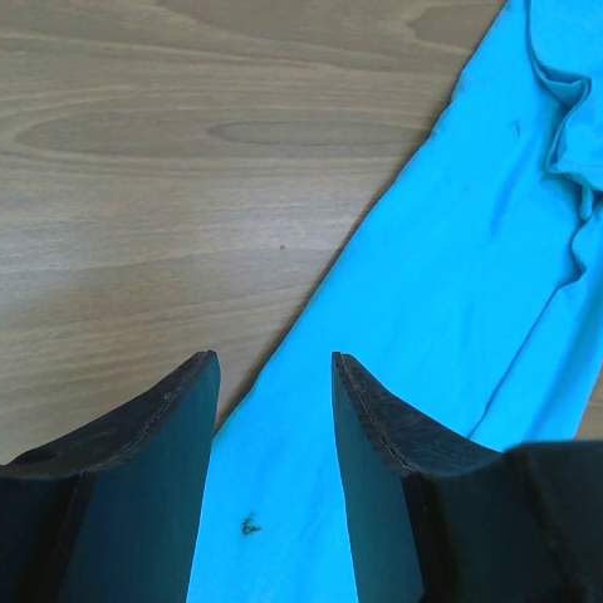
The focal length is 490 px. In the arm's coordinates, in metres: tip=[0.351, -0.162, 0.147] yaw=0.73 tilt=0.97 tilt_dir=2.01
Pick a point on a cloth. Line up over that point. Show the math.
Cloth: pixel (479, 292)
Spot straight below the gripper: (192, 342)
Offset right in the picture ≈ 0.199 m
Offset up in the picture ≈ 0.029 m
Picture right, in the arm's axes = (cos(yaw), sin(yaw)) = (cos(0.73), sin(0.73)) = (0.745, 0.667)
Picture up, in the arm's axes = (-sin(yaw), cos(yaw)) = (-0.667, 0.745)
Move = offset right * picture right + offset up * picture up = 0.199 * (0.745, 0.667) + 0.029 * (-0.667, 0.745) = (0.129, 0.154) m
Goal = tip + move = (0.351, -0.162) + (0.129, 0.154) = (0.480, -0.008) m
Length of the move = sqrt(0.129^2 + 0.154^2) = 0.201 m
Lined up before the move (within 0.02 m)? 0.201 >= 0.02, so no
